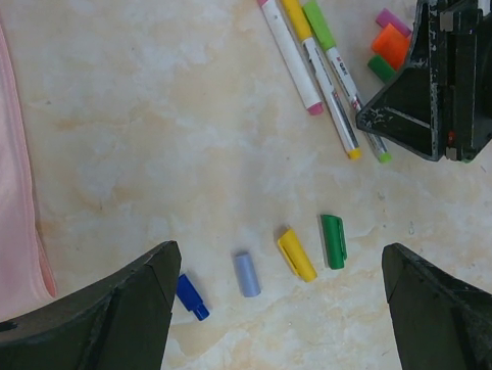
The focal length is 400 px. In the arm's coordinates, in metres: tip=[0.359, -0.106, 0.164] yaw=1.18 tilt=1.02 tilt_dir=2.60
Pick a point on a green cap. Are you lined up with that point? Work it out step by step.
Green cap: at (311, 10)
Going straight down, the gripper lands at: (236, 255)
Error right in the image ≈ 0.053 m
Error up in the image ≈ 0.188 m
Image right, in the arm's axes = (cos(yaw), sin(yaw)) = (cos(1.18), sin(1.18)) = (0.381, 0.925)
Image up, in the arm's axes = (-sin(yaw), cos(yaw)) = (-0.925, 0.381)
Move = error right × image right + error up × image up = 0.053 × (0.381, 0.925) + 0.188 × (-0.925, 0.381) = (-0.154, 0.121) m
New position = tip + move = (0.359, -0.106) + (-0.154, 0.121) = (0.205, 0.015) m
Distance to move = √((-0.154)² + 0.121²) = 0.196 m
Lined up (within 0.02 m)? 0.196 ≥ 0.02, so no
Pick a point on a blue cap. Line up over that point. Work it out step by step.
Blue cap: at (246, 273)
Going straight down, the gripper lands at: (236, 255)
Error right in the image ≈ 0.006 m
Error up in the image ≈ -0.013 m
Image right, in the arm's axes = (cos(yaw), sin(yaw)) = (cos(1.18), sin(1.18)) = (0.381, 0.925)
Image up, in the arm's axes = (-sin(yaw), cos(yaw)) = (-0.925, 0.381)
Move = error right × image right + error up × image up = 0.006 × (0.381, 0.925) + (-0.013) × (-0.925, 0.381) = (0.014, 0.001) m
New position = tip + move = (0.359, -0.106) + (0.014, 0.001) = (0.373, -0.105) m
Distance to move = √(0.014² + 0.001²) = 0.014 m
Lined up before the move (within 0.02 m)? 0.014 < 0.02, so yes
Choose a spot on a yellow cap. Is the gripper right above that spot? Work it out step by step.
Yellow cap: at (289, 243)
Going straight down, the gripper lands at: (236, 255)
Error right in the image ≈ 0.037 m
Error up in the image ≈ 0.009 m
Image right, in the arm's axes = (cos(yaw), sin(yaw)) = (cos(1.18), sin(1.18)) = (0.381, 0.925)
Image up, in the arm's axes = (-sin(yaw), cos(yaw)) = (-0.925, 0.381)
Move = error right × image right + error up × image up = 0.037 × (0.381, 0.925) + 0.009 × (-0.925, 0.381) = (0.006, 0.038) m
New position = tip + move = (0.359, -0.106) + (0.006, 0.038) = (0.365, -0.068) m
Distance to move = √(0.006² + 0.038²) = 0.038 m
Lined up (within 0.02 m)? 0.038 ≥ 0.02, so no
